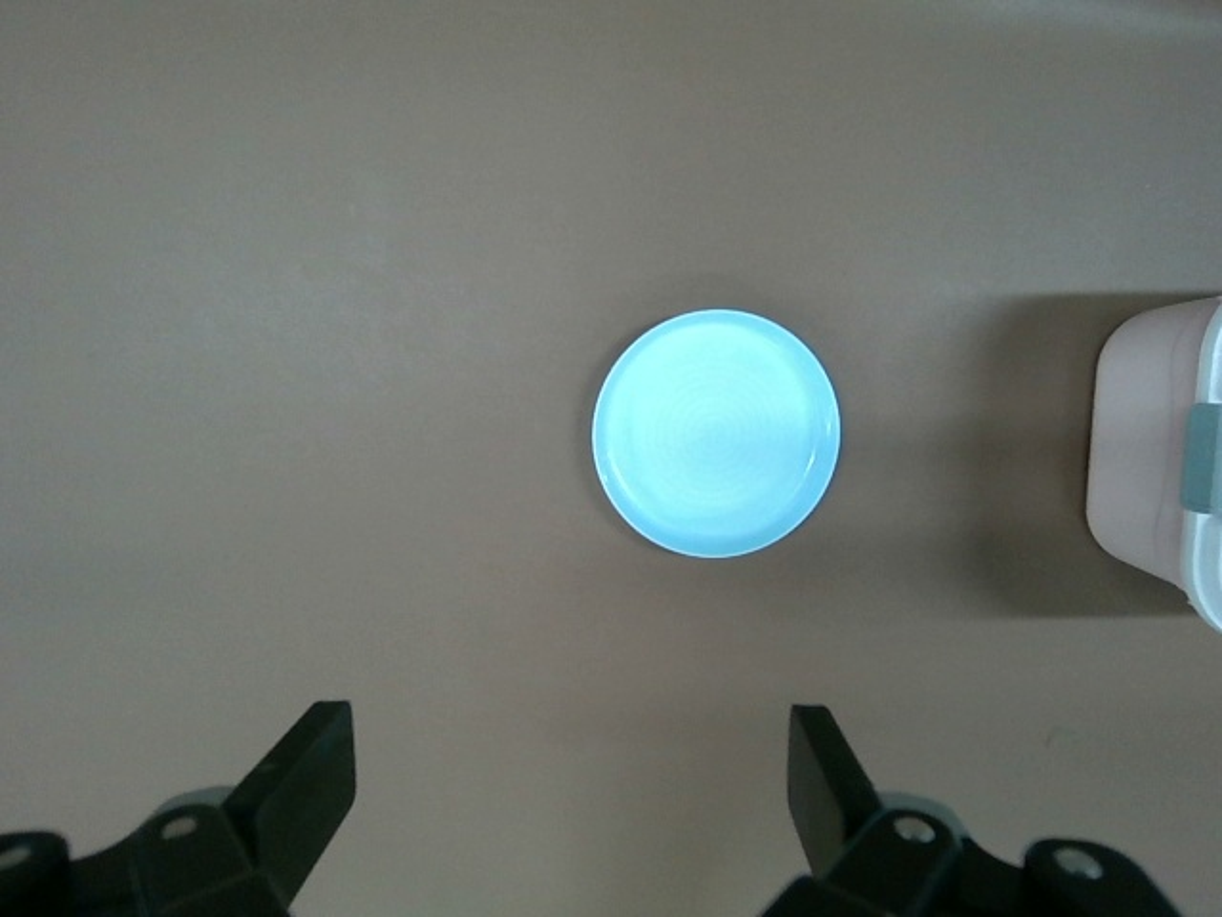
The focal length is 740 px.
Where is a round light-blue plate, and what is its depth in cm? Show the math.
Pixel: (716, 432)
Opposite edges: (592, 434), (841, 434)
Size in pixels = 841 − 592 = 249 px
Physical size ≈ 18.7 cm
Distance from the camera = focal length × physical size / size in pixels = 740 × 18.7 / 249 = 55.6 cm
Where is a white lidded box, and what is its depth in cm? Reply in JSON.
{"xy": [1165, 469], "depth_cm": 47.7}
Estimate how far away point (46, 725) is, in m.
0.58
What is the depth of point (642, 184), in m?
0.55
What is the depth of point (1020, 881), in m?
0.10
